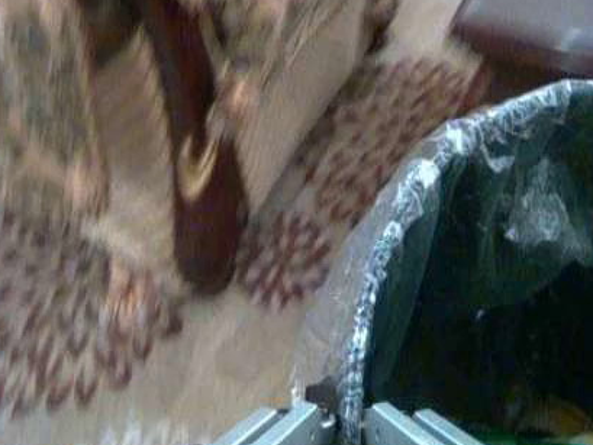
Between the surface at (89, 381) and the surface at (39, 276), what's closest to the camera?
The surface at (89, 381).
Tell me if the surface at (44, 322) is beyond 610 millimetres from the camera. Answer yes or no.
Yes.
How far is the surface at (286, 293) from me, looking through this camera?
1073 millimetres.
Guess how far the surface at (92, 332) is from the lens.
1072 millimetres.
